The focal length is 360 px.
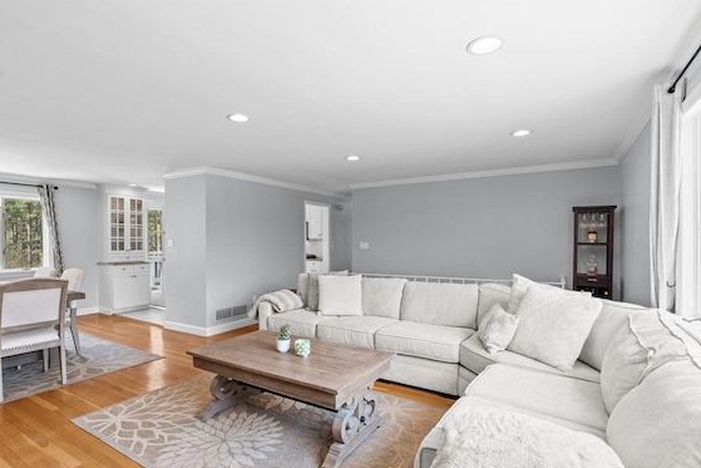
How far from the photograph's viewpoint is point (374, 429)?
244 cm

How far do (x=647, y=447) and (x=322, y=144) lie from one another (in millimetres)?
3397

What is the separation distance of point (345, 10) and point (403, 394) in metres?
2.81

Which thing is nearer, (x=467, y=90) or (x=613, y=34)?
(x=613, y=34)

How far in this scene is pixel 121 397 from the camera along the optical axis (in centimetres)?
293

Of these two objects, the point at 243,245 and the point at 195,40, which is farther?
the point at 243,245

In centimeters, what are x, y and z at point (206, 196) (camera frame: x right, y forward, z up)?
(-200, 493, 52)

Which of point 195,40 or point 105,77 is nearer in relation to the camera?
point 195,40

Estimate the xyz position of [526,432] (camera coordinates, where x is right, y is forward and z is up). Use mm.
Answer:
(548, 1145, -623)

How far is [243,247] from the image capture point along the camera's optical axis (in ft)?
18.0

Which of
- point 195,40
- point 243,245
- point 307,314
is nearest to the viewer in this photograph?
point 195,40

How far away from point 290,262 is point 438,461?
17.7ft

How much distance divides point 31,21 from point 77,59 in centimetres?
36

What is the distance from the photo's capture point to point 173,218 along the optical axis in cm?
529

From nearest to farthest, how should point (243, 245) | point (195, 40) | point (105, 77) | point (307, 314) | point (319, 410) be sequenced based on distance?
point (195, 40)
point (105, 77)
point (319, 410)
point (307, 314)
point (243, 245)

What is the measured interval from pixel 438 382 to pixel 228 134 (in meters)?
2.96

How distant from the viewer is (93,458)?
2.07m

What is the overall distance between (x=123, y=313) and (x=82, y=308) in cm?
66

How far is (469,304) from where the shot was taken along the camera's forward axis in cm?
355

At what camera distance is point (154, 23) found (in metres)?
1.67

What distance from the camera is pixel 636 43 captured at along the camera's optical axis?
6.51 feet

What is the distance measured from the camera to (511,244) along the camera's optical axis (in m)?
5.28

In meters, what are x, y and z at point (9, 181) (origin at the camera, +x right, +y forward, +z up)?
(-5.28, 5.39, 0.81)
